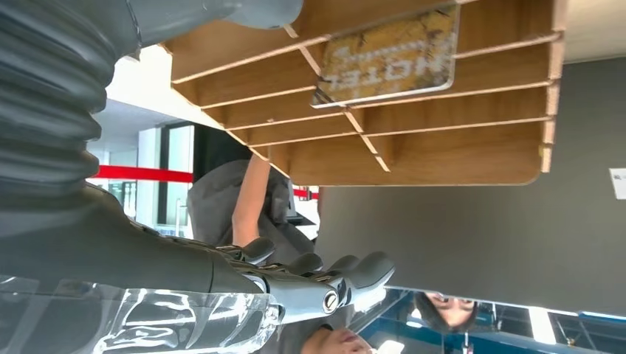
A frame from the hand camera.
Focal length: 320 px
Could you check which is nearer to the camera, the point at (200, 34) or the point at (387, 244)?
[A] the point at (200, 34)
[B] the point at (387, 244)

[A]

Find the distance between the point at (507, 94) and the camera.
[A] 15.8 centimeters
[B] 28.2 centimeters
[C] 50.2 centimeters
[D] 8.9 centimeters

[A]

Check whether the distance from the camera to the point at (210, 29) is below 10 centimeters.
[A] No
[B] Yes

[A]

